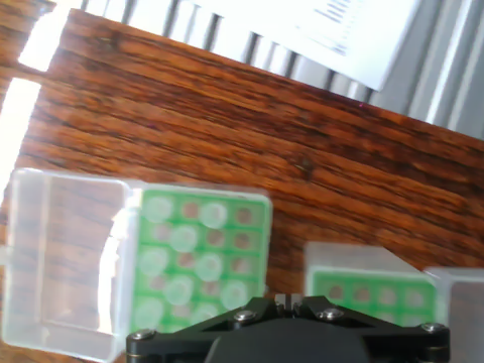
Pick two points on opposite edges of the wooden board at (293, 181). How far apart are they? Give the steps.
Real size: about 17.0 cm
Edge pixels: (269, 258), (324, 90)
Size in pixels = sqrt((324 - 269)^2 + (258 - 90)^2) = 177 px
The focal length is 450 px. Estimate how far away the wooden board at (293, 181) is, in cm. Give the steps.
Distance from the camera = focal length * real size / size in pixels = 450 * 17.0 / 177 = 43.2 cm
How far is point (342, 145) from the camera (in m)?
0.44
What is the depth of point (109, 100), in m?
0.44
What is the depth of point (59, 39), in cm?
43.8
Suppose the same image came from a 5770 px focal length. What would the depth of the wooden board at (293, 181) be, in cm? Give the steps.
Distance from the camera = focal length * real size / size in pixels = 5770 * 17.0 / 177 = 554.2 cm
